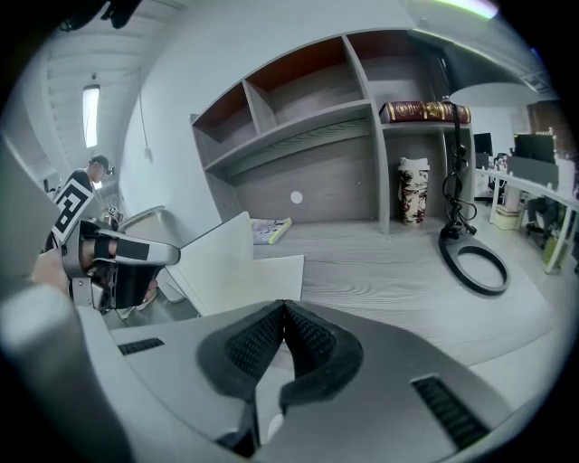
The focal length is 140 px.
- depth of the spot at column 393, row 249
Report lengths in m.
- 0.266 m.
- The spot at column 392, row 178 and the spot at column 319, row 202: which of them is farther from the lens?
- The spot at column 319, row 202.
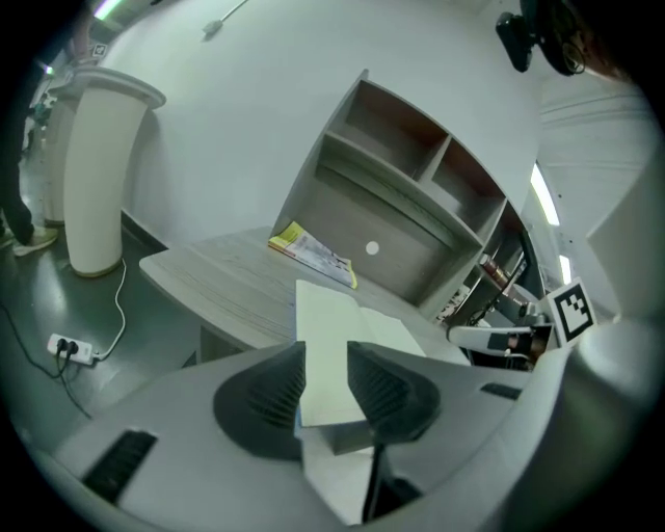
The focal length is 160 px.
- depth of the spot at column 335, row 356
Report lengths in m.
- 0.161 m.
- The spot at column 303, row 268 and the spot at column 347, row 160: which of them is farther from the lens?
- The spot at column 347, row 160.
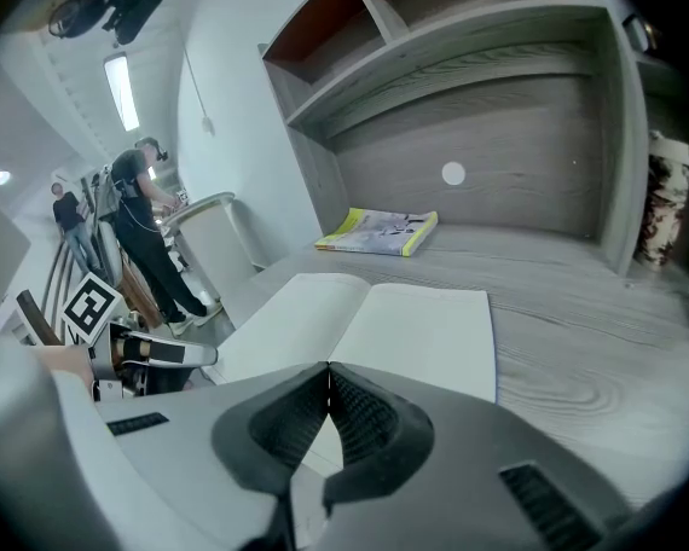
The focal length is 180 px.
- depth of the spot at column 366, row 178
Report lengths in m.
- 0.463 m.
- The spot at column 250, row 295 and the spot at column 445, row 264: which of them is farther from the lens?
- The spot at column 250, row 295.
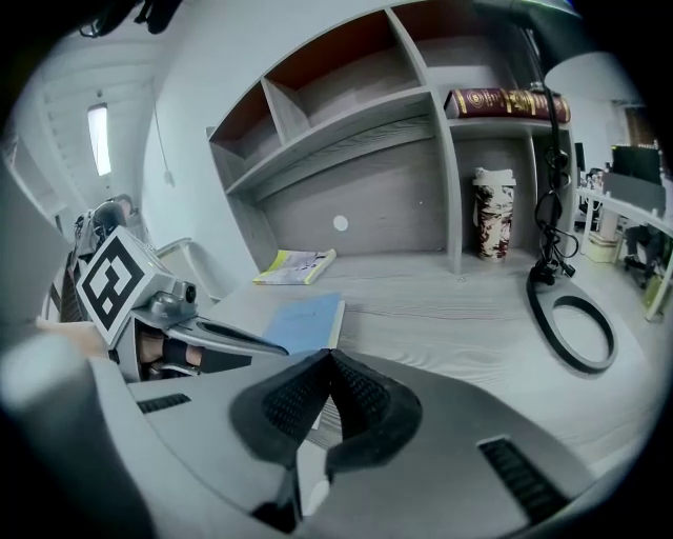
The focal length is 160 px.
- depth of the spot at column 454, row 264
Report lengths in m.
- 0.269 m.
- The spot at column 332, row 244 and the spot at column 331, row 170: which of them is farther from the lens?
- The spot at column 332, row 244.
